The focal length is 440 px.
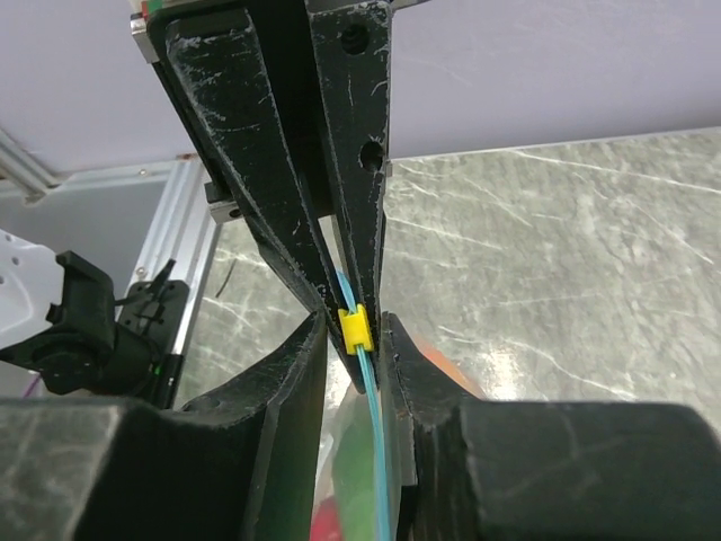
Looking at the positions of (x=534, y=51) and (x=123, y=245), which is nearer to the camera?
(x=534, y=51)

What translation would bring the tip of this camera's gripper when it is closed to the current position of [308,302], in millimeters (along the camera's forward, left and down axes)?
(7, 16, -6)

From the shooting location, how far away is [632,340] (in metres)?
0.37

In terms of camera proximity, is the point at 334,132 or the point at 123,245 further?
the point at 123,245

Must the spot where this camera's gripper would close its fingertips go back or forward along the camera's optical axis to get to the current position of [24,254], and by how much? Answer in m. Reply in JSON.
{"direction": "forward", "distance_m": 0.147}

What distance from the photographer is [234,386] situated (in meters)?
0.09

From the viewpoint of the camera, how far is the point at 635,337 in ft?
1.20

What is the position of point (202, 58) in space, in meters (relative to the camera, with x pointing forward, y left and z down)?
(0.107, 0.041, -0.051)

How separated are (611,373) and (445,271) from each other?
16.6cm

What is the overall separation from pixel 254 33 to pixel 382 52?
3.3cm

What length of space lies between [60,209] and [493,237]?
0.57m

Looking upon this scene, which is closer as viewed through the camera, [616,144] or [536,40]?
[536,40]

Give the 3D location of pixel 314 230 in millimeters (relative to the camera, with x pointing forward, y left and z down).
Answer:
(140, 17, -12)

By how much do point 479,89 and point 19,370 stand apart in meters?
0.58

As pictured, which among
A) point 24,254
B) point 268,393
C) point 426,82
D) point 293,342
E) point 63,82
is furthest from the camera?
point 63,82

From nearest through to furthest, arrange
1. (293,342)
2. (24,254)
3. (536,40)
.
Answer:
(293,342), (24,254), (536,40)

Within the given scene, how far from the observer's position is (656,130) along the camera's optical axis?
50.8 centimetres

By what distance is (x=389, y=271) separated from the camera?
17.56 inches

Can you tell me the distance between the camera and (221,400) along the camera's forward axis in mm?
75

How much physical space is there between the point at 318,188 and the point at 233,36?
0.05 meters

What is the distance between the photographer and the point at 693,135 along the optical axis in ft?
1.51

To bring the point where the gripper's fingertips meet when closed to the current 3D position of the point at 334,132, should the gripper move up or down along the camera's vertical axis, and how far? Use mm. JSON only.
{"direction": "up", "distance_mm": 57}

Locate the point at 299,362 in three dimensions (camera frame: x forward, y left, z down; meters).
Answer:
(0.098, 0.015, 0.021)

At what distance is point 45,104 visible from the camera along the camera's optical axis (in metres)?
0.53

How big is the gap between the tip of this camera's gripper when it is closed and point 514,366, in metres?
0.27

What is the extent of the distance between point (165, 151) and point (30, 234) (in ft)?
0.68

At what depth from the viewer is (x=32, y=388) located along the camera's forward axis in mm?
452
